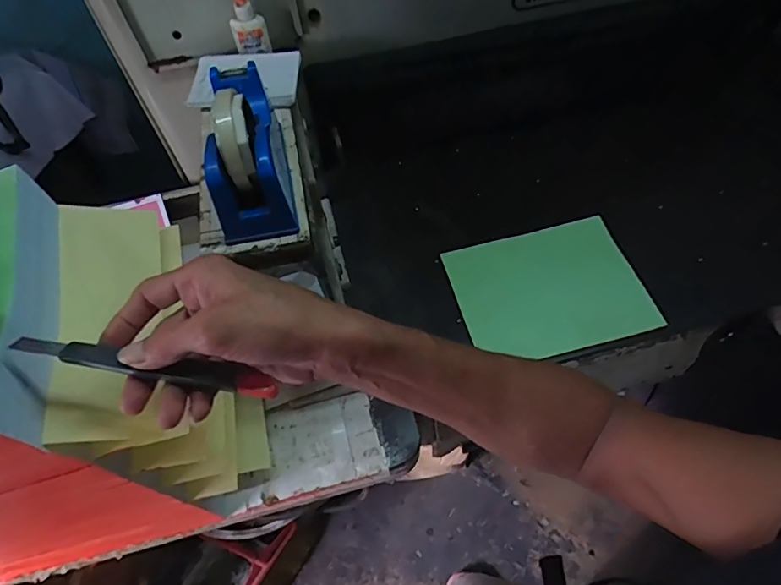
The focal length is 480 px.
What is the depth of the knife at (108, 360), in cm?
28.7
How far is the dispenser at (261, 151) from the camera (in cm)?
45.4
